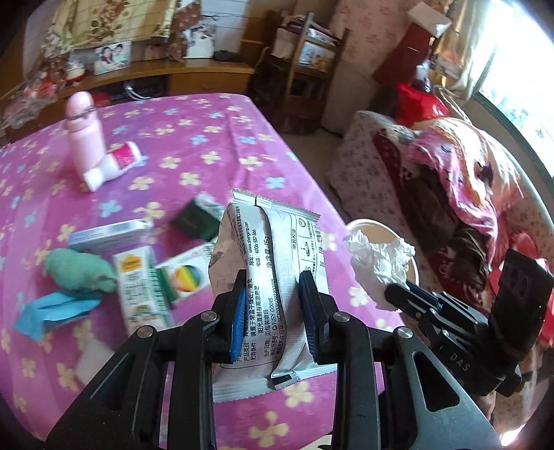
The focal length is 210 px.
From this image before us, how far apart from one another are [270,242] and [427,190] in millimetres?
732

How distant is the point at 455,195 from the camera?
0.56 m

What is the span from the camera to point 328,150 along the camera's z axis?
1454 mm

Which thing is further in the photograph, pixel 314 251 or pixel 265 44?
pixel 265 44

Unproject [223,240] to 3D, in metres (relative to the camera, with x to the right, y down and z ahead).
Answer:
(-0.031, 0.009, 0.127)

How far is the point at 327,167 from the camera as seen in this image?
51.25 inches

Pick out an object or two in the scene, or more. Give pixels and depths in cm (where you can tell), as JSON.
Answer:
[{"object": "purple flowered tablecloth", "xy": [194, 138], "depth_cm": 42.5}, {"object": "silver snack wrapper", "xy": [267, 249], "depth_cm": 11.7}, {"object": "pink bottle", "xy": [84, 135]}, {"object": "teal cloth", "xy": [81, 270]}]

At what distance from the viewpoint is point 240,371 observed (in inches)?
3.27

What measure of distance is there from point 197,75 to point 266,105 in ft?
2.09

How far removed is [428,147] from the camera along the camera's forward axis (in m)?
0.56

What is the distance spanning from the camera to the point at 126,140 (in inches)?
14.58

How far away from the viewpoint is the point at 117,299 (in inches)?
7.89

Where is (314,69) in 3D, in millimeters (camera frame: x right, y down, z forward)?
(271, -1067, 1150)

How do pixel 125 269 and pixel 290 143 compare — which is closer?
pixel 125 269

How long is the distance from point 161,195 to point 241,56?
1.55 meters

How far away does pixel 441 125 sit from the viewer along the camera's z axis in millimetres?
585

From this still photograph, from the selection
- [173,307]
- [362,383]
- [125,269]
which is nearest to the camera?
[362,383]

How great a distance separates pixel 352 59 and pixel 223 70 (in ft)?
3.13
